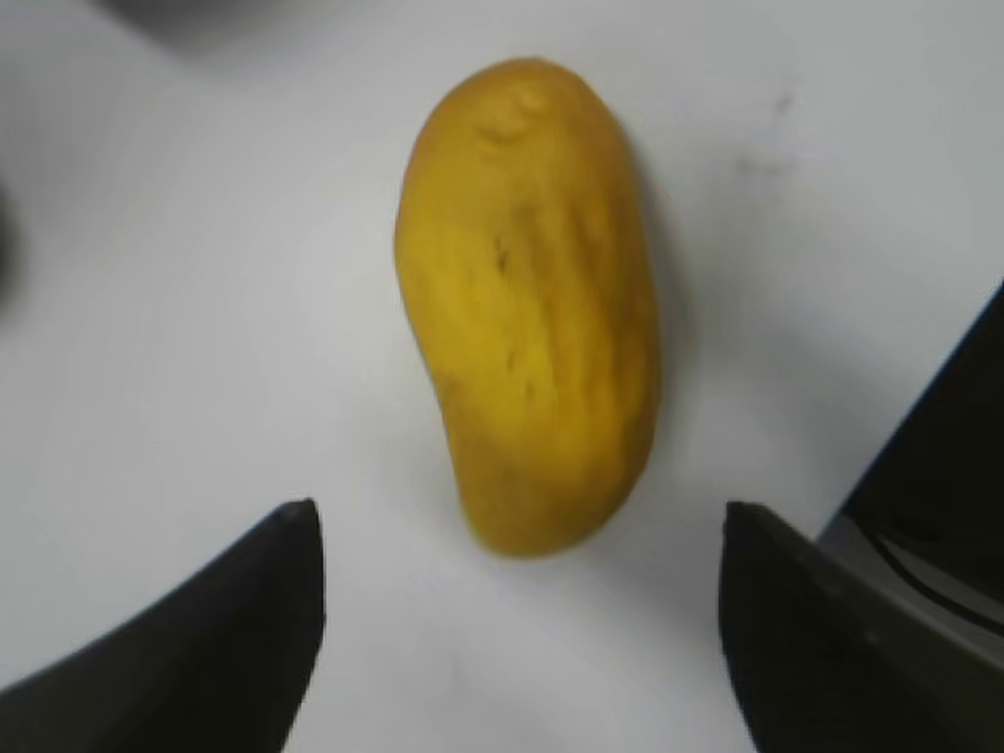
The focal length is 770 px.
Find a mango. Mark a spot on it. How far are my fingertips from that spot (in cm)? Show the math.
Where the fingertips would meet: at (520, 563), depth ≈ 12.0 cm
Mango: at (532, 300), depth ≈ 15.8 cm
Ahead = object depth - fingertip depth = 15.8 - 12.0 = 3.8 cm
Right of the fingertips ≈ 0.3 cm
Down from the fingertips ≈ -4.4 cm
Total distance = √(ahead² + right² + down²) = √(3.8² + 0.3² + (-4.4)²) = 5.8 cm
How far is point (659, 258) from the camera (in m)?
0.207
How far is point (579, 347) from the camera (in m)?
0.159
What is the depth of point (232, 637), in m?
0.086
